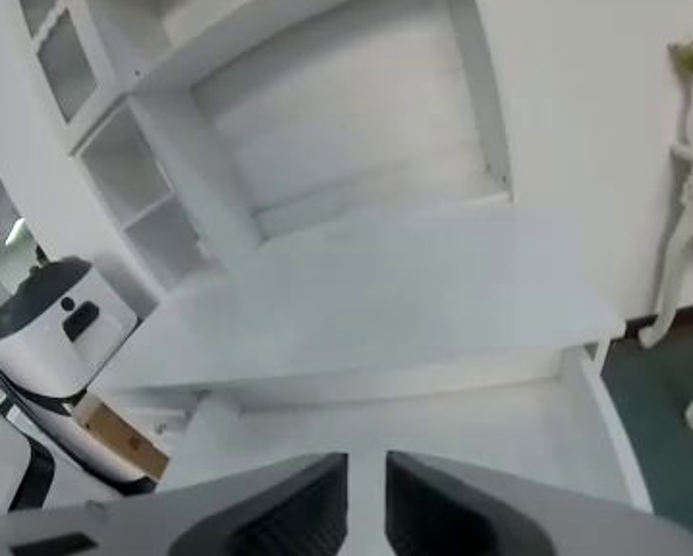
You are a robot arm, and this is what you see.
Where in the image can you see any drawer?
(522, 410)
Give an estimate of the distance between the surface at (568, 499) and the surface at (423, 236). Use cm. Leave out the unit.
50.5
